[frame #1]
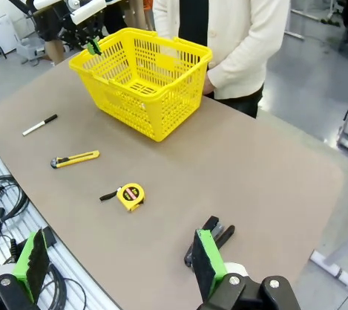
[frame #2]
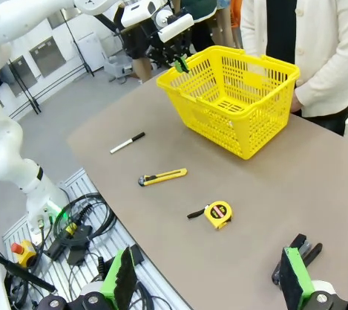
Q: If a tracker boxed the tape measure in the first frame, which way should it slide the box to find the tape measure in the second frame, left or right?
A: right
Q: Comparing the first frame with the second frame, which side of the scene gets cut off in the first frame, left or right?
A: left
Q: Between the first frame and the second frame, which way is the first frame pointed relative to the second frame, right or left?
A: right
